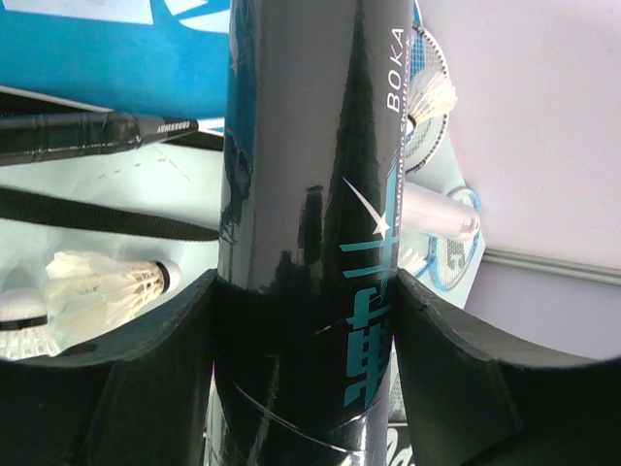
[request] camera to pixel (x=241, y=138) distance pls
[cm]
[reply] around 11.9 centimeters
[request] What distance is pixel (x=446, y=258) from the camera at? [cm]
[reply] around 72.2 centimeters
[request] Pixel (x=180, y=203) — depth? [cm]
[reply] around 30.9 centimeters
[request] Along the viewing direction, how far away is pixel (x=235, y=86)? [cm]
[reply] around 12.2 centimeters
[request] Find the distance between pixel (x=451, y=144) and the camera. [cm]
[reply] around 68.7 centimeters
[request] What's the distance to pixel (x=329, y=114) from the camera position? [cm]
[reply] around 11.1 centimeters
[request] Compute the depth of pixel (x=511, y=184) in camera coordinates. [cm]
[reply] around 71.5 centimeters
